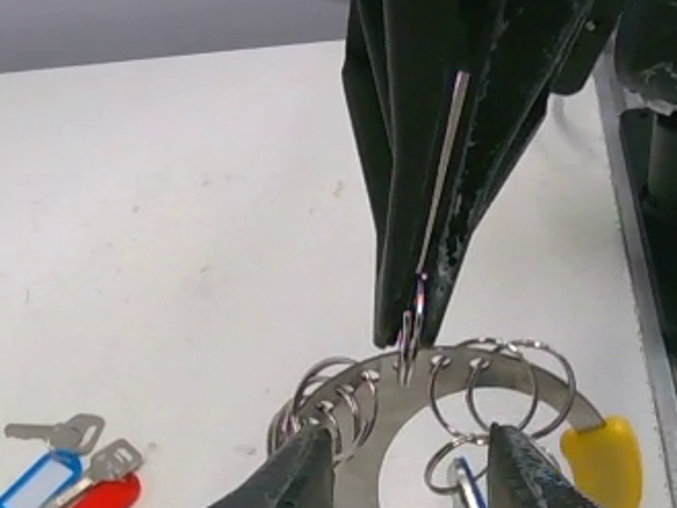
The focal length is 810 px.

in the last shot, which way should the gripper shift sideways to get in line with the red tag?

Left.

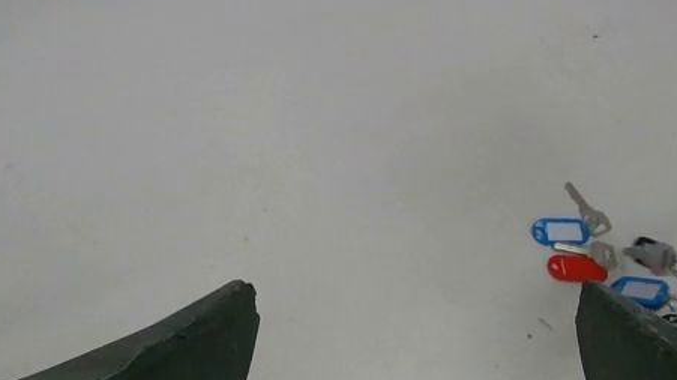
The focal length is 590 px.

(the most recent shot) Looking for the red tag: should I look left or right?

Right.

